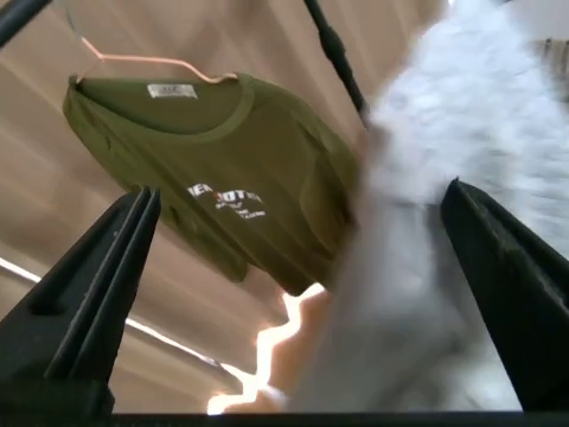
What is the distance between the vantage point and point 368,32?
104.7cm

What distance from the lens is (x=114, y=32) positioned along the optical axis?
66.4 centimetres

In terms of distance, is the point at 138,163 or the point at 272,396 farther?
the point at 272,396

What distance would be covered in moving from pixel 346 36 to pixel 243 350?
0.954 m

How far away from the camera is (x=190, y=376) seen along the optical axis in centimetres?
108.0

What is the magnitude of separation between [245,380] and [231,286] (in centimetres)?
35.5

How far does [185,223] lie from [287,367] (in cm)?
71.3

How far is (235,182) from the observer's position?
59.3 centimetres

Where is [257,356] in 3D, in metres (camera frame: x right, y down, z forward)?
(-0.088, 0.463, 1.239)

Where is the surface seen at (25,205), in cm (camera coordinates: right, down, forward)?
(-47.7, -1.4, 68.3)

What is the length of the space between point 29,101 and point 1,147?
0.091 metres

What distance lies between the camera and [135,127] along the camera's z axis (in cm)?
53.3

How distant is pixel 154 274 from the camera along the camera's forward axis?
35.88 inches

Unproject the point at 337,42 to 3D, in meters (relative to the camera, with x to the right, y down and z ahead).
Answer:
(0.085, -0.277, 0.621)

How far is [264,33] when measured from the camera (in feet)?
2.808

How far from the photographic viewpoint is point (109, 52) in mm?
672

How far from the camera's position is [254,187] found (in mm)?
602

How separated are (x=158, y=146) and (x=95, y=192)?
290 millimetres

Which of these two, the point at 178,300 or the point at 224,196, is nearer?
the point at 224,196

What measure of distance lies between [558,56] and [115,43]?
0.944m

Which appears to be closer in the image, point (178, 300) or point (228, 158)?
point (228, 158)
